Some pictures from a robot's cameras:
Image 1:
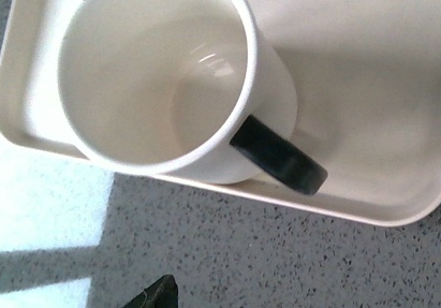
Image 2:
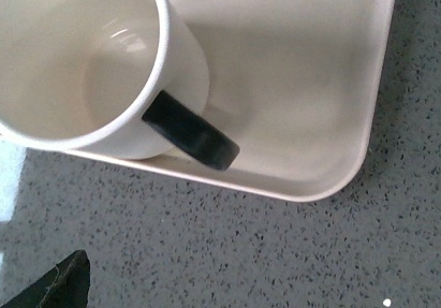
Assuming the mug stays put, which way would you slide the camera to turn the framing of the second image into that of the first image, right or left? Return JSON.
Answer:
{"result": "left"}
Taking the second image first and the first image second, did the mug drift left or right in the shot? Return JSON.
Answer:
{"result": "right"}
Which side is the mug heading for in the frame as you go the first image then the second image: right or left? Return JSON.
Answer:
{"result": "left"}
